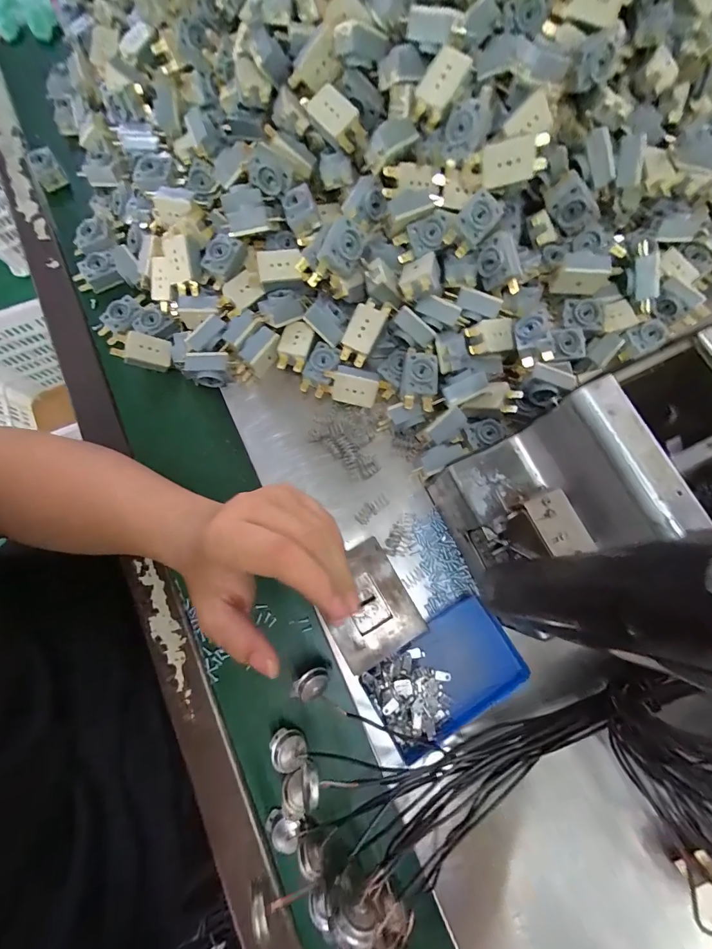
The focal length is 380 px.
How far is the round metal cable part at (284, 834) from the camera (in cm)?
28.2
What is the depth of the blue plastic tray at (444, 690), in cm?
28.6
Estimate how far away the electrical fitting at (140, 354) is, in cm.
35.2
